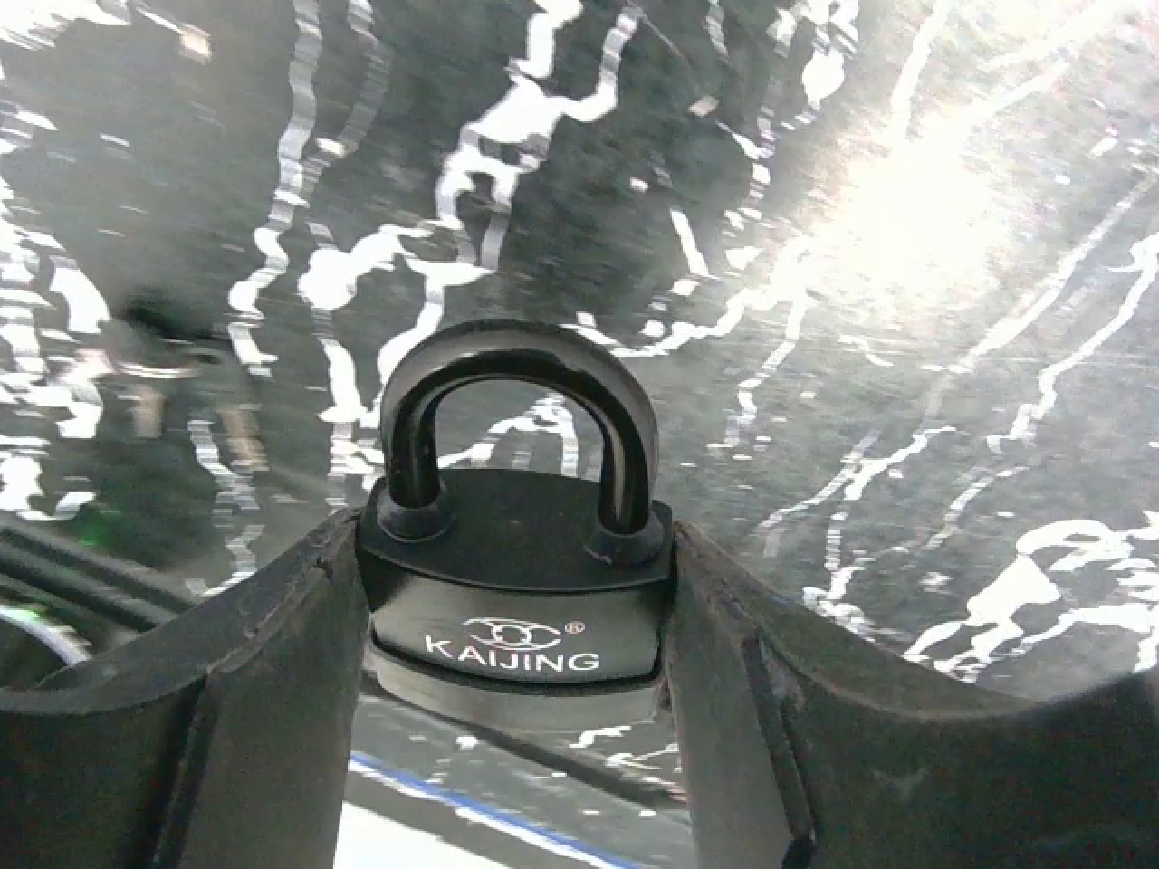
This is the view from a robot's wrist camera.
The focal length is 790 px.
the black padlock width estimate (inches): 2.1
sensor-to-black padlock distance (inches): 5.0
